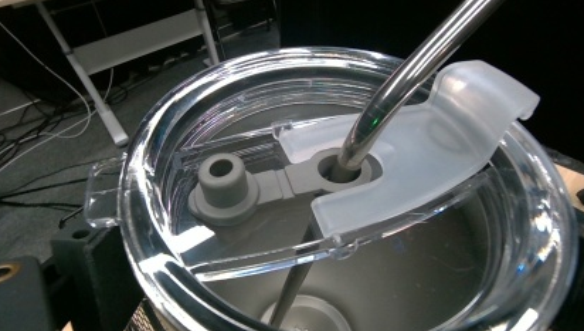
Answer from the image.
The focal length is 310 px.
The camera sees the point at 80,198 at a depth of 1.36 metres.
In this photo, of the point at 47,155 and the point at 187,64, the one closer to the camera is the point at 47,155.
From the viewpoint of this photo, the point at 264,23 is 2.64 metres away.
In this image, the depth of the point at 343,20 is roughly 1.02 metres.
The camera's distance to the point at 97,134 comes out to 1.68 metres.
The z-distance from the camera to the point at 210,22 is 1.92 metres.
